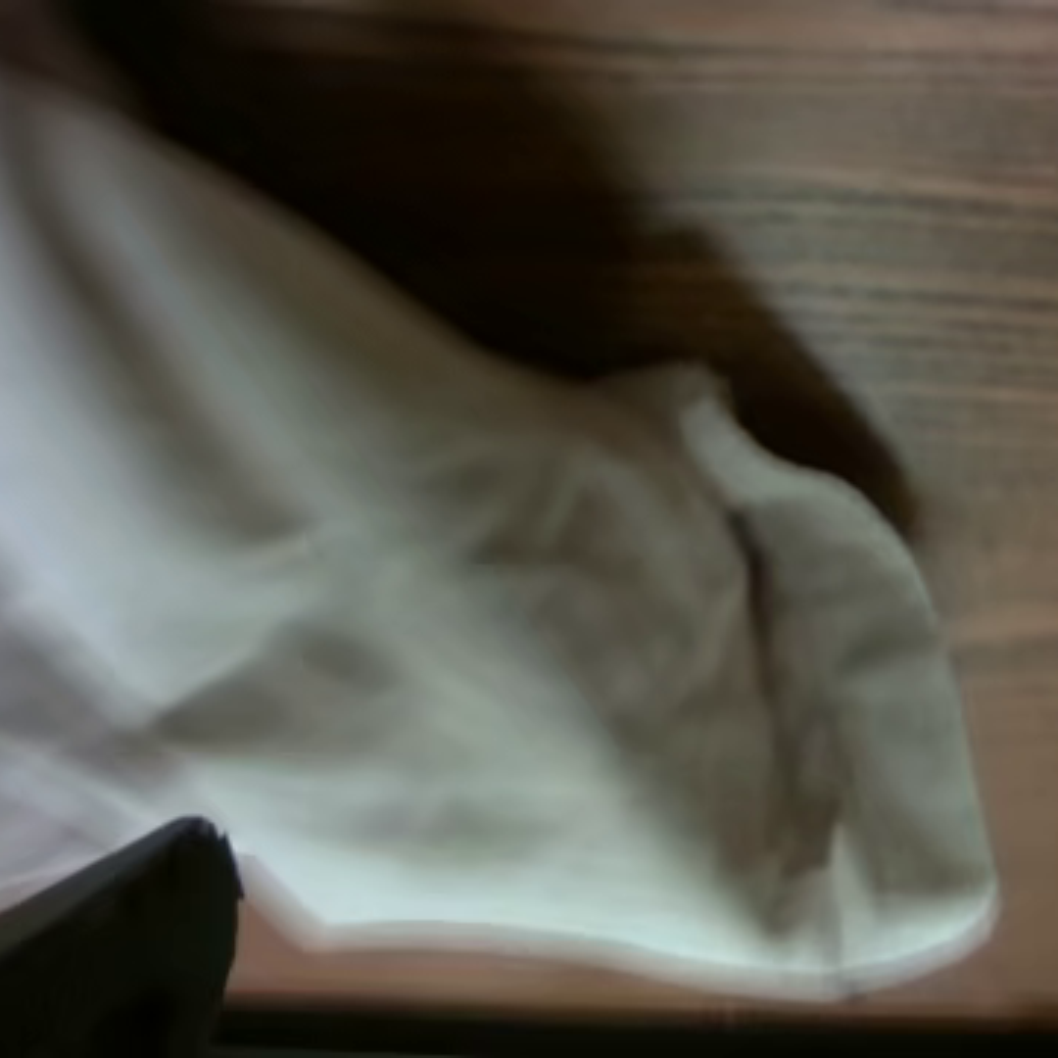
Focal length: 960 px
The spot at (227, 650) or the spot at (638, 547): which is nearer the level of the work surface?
the spot at (638, 547)
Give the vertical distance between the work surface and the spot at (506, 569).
roughly 51 mm
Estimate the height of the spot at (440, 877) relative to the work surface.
roughly 72 mm
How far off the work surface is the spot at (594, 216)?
roughly 0 mm
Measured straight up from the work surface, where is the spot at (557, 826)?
roughly 67 mm
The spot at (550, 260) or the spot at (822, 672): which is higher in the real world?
the spot at (822, 672)
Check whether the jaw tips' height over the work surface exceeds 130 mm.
no
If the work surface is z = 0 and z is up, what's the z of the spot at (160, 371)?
roughly 49 mm
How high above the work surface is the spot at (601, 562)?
roughly 42 mm
